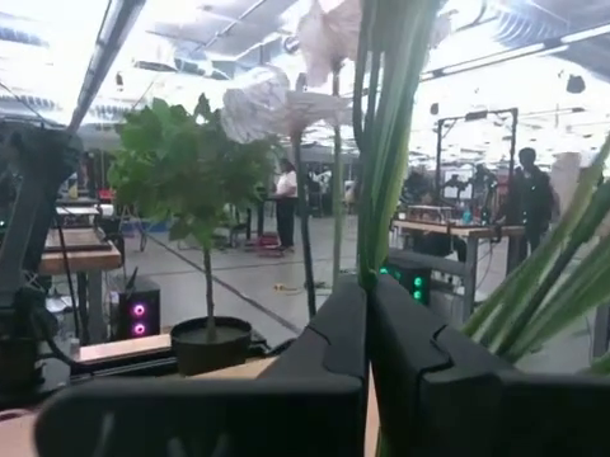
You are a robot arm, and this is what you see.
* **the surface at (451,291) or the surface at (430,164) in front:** The surface at (451,291).
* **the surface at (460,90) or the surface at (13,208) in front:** The surface at (13,208).
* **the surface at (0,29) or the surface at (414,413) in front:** The surface at (414,413).
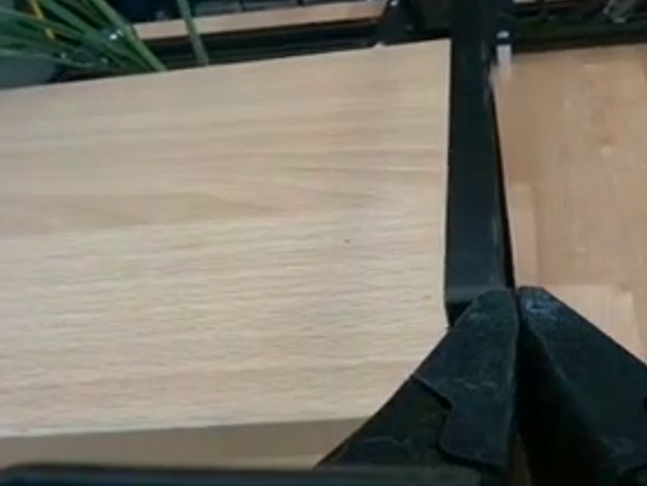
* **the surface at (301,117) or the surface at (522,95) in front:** The surface at (301,117).
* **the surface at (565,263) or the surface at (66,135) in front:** The surface at (66,135).
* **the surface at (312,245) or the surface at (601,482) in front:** The surface at (601,482).
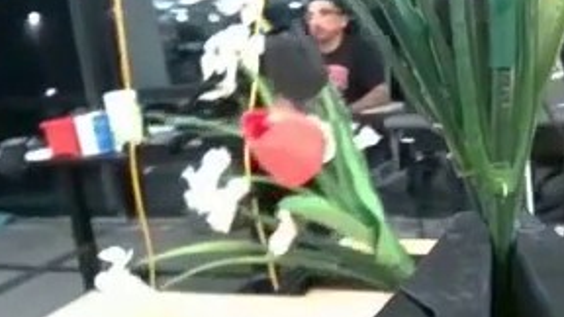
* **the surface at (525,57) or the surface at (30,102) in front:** The surface at (525,57).
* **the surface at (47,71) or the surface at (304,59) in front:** The surface at (304,59).
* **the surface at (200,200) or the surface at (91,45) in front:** The surface at (200,200).
